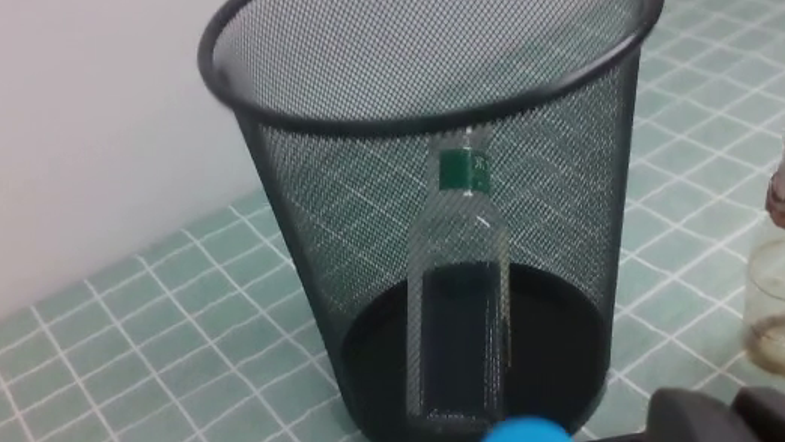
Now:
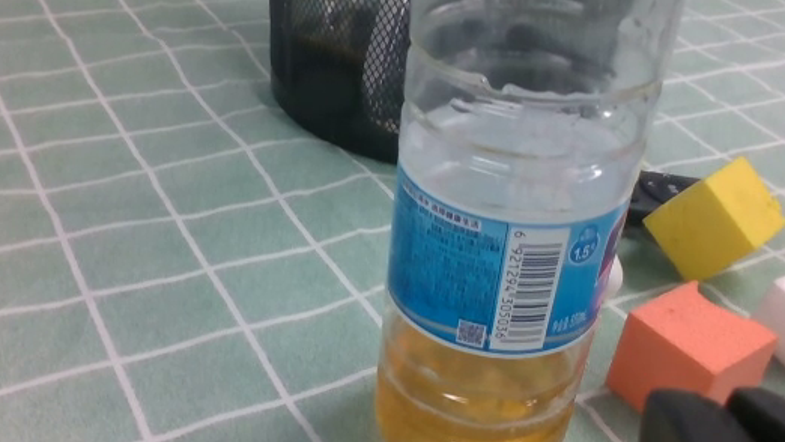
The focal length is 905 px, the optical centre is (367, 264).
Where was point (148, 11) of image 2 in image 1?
[227, 339]
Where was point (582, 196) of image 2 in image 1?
out of view
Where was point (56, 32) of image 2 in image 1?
[166, 394]
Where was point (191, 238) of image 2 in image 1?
out of view
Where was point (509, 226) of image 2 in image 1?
out of view
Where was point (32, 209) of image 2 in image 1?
out of view
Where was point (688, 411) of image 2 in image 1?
on the gripper
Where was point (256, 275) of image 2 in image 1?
out of view
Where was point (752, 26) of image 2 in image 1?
[722, 171]
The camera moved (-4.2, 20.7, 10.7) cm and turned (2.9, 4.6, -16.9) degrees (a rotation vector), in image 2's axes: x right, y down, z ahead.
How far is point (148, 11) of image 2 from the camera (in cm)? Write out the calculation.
In image 1: (227, 339)
Lens distortion: small
Corrected for the turn = (227, 339) rotated by (-2.9, -4.6, 16.9) degrees = (129, 331)
Parallax in y = 331 − 11 = 320 px
Pixels from centre = 331 − 264 = 67 px
Depth = (focal length × move down − pixels from centre × move ahead) ÷ parallax = (905 × 20.7 − 67 × 10.7) ÷ 320 = (18733.5 − 716.9) ÷ 320 = 18016.6 ÷ 320 = 56.3 cm
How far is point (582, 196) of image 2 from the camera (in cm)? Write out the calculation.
In image 1: out of view, so can't triangulate
Estimated depth ≈ 21.4 cm
